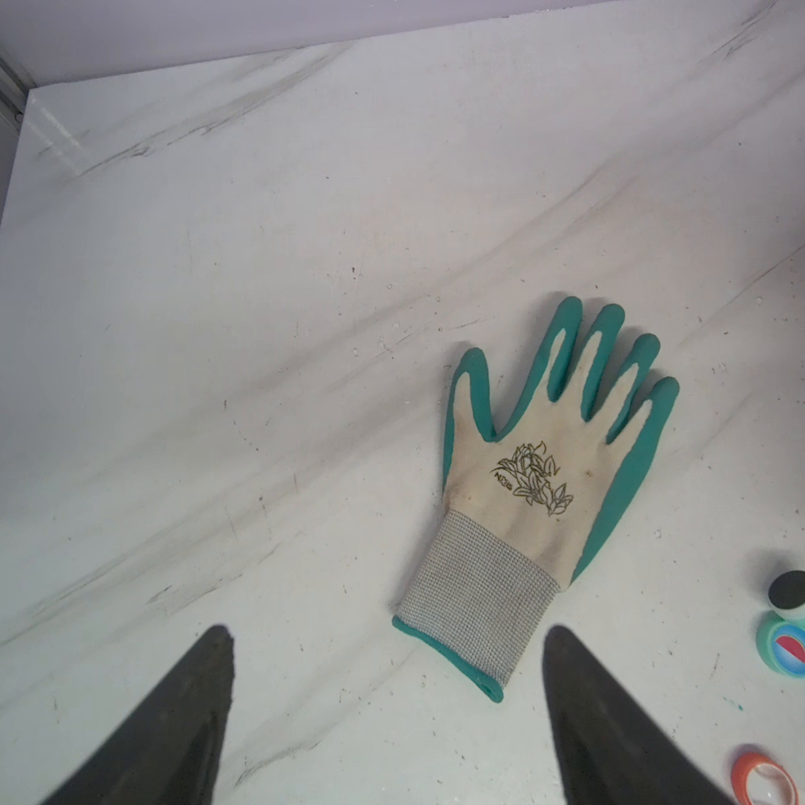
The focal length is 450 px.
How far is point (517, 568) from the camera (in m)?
0.26
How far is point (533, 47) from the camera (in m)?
0.38
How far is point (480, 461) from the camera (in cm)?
27.4
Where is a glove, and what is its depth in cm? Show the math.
Position in the image: (544, 481)
Edge pixels: (418, 636), (621, 308)
Apparent span = sqrt((621 - 418)^2 + (636 - 308)^2) = 386 px
Real span ≈ 22.3 cm
Depth = focal length * real span / apparent span = 450 * 22.3 / 386 = 26.0 cm
